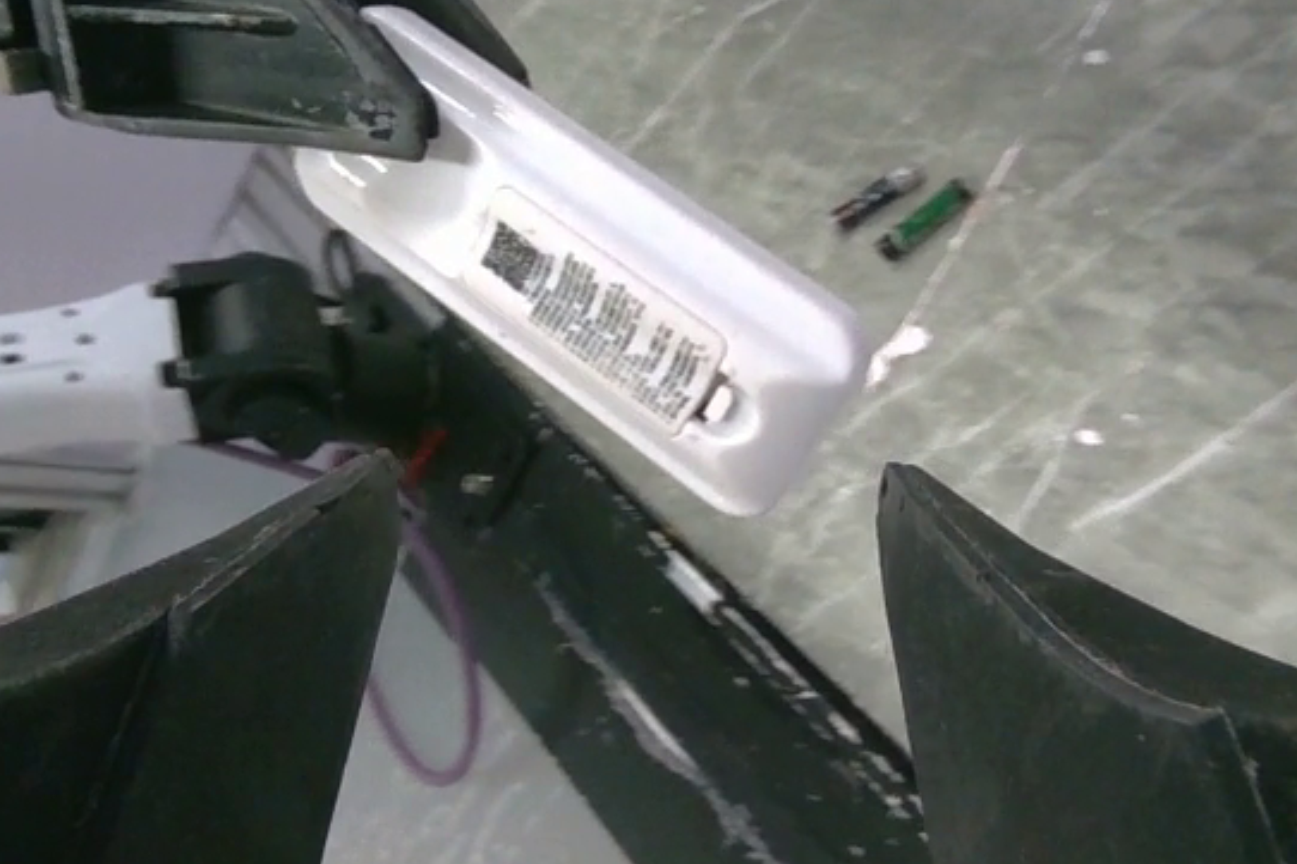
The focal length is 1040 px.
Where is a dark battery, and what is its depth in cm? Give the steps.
Pixel: (905, 175)
Endpoints: (835, 223), (916, 170)
Span in the image = √((916 - 835)² + (223 - 170)²) = 97 px
Real span ≈ 3.9 cm
Depth = focal length × real span / span in the image = 1040 × 3.9 / 97 = 41.8 cm
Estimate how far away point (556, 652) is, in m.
0.494
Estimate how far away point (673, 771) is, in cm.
44.0
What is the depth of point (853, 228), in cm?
43.8
